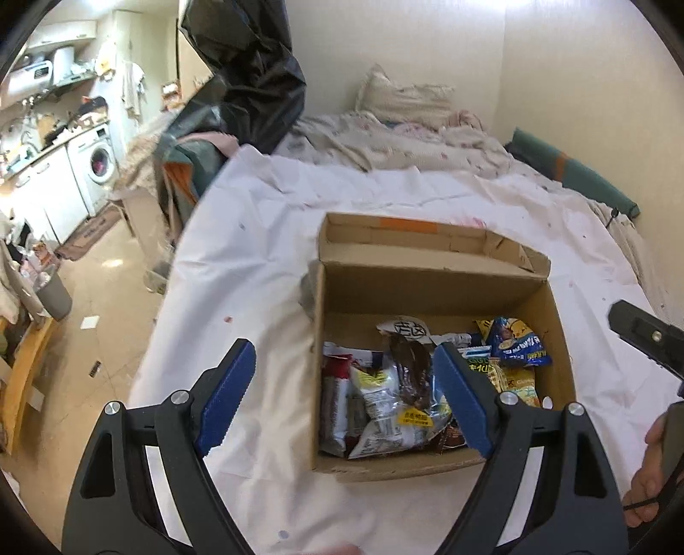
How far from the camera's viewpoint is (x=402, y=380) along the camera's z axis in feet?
0.750

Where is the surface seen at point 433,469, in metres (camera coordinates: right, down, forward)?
(0.068, 0.148, 0.151)

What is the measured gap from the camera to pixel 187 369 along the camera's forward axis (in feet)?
0.902

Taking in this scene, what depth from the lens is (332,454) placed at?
211 mm

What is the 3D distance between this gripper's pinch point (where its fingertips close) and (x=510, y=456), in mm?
96

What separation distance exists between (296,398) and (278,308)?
134mm

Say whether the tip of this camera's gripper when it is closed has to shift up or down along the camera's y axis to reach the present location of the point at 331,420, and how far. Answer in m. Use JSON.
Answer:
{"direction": "down", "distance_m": 0.104}

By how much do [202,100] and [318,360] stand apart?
0.827 meters

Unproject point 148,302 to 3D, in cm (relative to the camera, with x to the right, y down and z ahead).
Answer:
(-88.5, 12.8, 95.5)

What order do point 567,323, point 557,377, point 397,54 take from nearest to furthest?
point 557,377 → point 567,323 → point 397,54

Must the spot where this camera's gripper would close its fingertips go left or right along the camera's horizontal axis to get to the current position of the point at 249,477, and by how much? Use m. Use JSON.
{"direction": "left", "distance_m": 0.096}

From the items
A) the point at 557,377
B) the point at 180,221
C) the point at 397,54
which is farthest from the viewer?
the point at 397,54

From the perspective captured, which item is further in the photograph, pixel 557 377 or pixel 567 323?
pixel 567 323

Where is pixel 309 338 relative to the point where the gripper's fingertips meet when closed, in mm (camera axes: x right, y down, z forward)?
(-44, 50, 207)

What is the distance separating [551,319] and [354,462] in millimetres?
271

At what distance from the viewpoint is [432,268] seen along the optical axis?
24.9 cm

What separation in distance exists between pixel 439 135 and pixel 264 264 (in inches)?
40.46

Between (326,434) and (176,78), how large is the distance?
3.895 meters

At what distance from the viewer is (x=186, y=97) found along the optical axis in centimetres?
105.5

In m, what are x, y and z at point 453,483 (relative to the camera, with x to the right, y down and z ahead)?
(0.119, 0.228, 0.199)

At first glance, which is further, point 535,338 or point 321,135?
point 321,135

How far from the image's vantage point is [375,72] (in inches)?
44.05

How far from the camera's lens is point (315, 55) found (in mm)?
1083

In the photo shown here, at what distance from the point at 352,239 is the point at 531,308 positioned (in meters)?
0.288

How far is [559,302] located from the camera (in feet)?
1.236

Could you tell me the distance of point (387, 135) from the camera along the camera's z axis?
0.974m

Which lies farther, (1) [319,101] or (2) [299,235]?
(1) [319,101]
